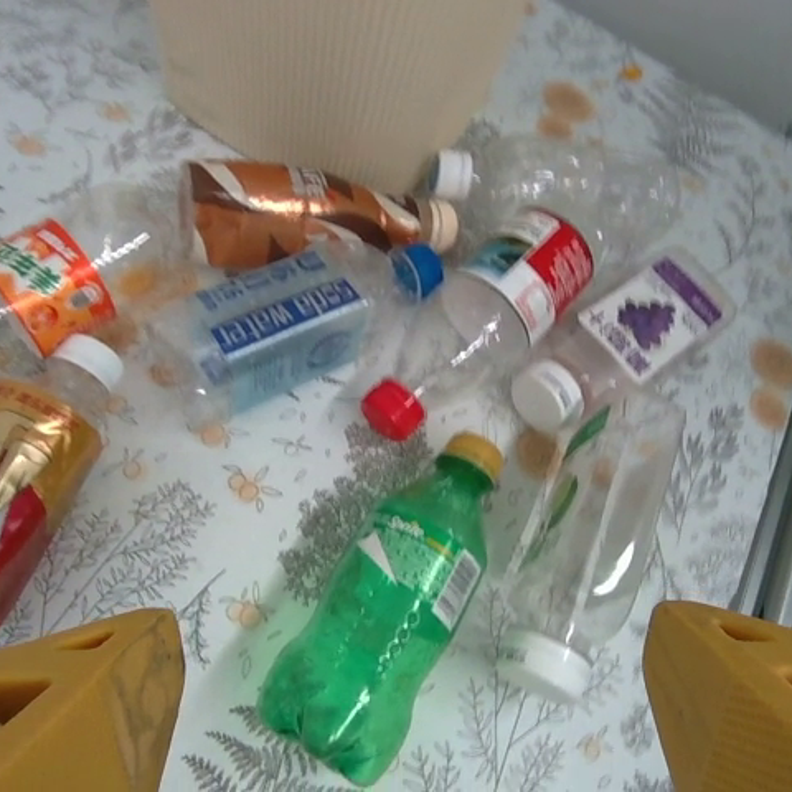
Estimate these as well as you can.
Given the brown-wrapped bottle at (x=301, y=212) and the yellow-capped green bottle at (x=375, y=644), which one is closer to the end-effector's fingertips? The yellow-capped green bottle.
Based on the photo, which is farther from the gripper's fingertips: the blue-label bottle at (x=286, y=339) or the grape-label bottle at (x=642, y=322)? The grape-label bottle.
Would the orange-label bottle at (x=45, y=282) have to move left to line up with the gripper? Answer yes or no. No.
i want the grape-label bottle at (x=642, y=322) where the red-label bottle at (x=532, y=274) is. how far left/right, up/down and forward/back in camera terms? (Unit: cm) Left 7.4 centimetres / up 2.1 centimetres / back 3.7 centimetres.
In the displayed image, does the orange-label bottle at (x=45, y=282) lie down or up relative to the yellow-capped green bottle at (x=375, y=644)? Up.
